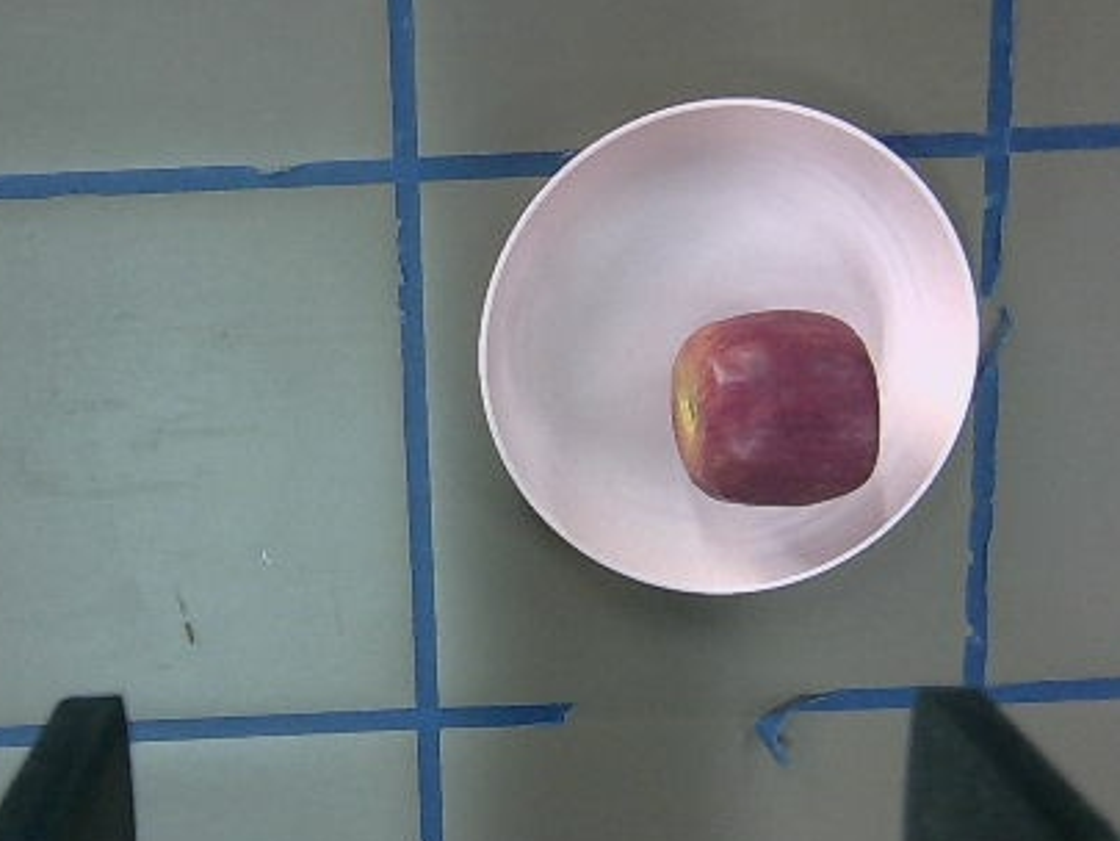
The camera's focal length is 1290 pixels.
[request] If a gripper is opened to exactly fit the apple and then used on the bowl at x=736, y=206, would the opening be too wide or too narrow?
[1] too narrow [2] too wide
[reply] 1
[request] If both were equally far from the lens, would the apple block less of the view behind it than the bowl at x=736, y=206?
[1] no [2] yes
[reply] 2
